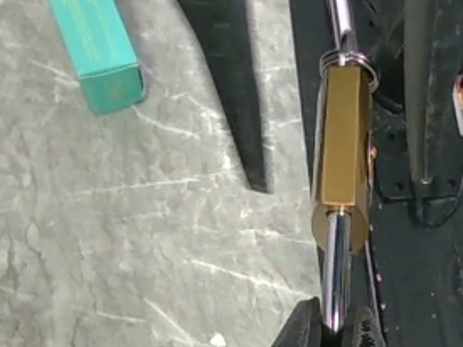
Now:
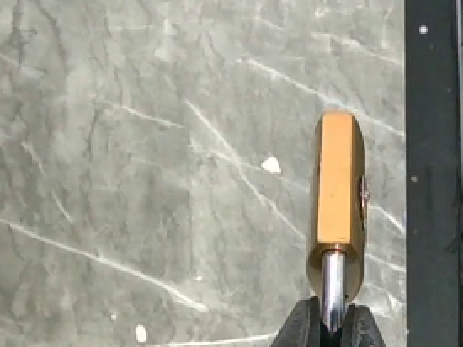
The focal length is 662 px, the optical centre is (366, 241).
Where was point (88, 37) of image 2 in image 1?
[66, 262]
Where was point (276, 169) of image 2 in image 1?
[222, 343]
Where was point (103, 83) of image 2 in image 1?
[80, 296]
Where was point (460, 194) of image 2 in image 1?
hidden
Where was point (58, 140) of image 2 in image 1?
[49, 346]
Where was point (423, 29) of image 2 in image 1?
hidden
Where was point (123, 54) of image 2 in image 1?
[94, 271]
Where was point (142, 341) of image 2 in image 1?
out of view
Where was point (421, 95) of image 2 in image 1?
hidden
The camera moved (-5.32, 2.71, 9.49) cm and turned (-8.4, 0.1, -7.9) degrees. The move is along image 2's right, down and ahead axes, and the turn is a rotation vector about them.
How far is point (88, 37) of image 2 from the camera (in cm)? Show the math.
In image 1: (66, 262)
Lens distortion: small
Without the rotation = (66, 262) rotated by (8.4, -0.1, 7.9) degrees = (68, 123)
Parallax in y = 123 - 37 = 86 px
Pixels from centre = 123 - 241 = -118 px
Depth = (focal length * move down - pixels from centre * move ahead) / parallax = (662 * 2.71 - (-118) * 9.49) / 86 = (1794.02 - (-1119.82)) / 86 = 2913.84 / 86 = 33.9 cm
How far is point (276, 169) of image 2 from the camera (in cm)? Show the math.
In image 1: (222, 343)
Lens distortion: small
Without the rotation = (222, 343) rotated by (8.4, -0.1, 7.9) degrees = (216, 225)
Parallax in x = 216 - 276 = -60 px
Pixels from centre = 216 - 366 = -150 px
Depth = (focal length * move right - pixels from centre * move ahead) / parallax = (662 * (-5.32) - (-150) * 9.49) / (-60) = (-3521.84 - (-1423.5)) / (-60) = -2098.34 / (-60) = 35.0 cm
